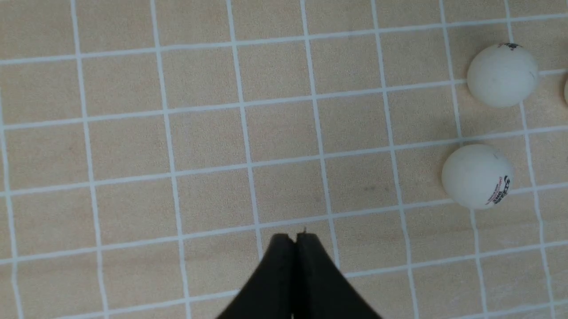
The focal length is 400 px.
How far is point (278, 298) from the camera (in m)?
0.081
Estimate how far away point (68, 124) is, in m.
0.243
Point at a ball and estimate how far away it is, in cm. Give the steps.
Location: (478, 172)
Endpoints: (453, 200), (500, 153)
Span in pixels = √((500 − 453)² + (200 − 153)²) = 66 px
True span ≈ 3.8 cm
Depth = focal length × true span ÷ span in pixels = 400 × 3.8 ÷ 66 = 23.0 cm
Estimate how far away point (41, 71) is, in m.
0.243
